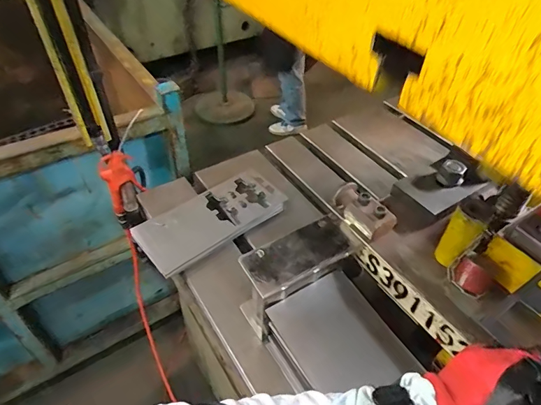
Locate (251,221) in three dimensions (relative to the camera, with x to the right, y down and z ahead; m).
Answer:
(-0.035, 0.036, 0.742)

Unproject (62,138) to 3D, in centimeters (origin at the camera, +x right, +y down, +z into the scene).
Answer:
(-47.0, -14.4, 89.4)

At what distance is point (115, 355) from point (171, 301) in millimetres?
334

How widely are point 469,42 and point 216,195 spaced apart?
62.5 centimetres

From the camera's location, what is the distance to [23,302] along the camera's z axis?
1132 mm

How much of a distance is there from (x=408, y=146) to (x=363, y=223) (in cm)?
48.4

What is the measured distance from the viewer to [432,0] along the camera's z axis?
0.206m

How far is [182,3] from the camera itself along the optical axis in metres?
2.437

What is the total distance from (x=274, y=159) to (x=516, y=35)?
748 millimetres

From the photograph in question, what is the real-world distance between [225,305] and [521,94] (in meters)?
0.607

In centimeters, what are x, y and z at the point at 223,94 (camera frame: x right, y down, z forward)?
(-33.2, -76.1, 278.8)

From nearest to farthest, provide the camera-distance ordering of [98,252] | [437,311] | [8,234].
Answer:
[437,311] → [8,234] → [98,252]

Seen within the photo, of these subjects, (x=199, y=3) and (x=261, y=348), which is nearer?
(x=261, y=348)

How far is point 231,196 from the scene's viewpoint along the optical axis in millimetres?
783

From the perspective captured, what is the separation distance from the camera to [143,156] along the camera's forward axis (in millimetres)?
1064

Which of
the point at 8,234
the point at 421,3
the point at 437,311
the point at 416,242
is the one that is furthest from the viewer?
the point at 8,234

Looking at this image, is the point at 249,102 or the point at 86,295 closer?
the point at 86,295

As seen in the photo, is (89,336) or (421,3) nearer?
(421,3)

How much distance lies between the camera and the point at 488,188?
61.5 cm

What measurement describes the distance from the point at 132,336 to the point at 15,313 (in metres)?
0.493

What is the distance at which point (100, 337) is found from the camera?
1.477m

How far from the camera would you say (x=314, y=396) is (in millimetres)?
336

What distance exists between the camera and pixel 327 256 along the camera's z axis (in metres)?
0.541
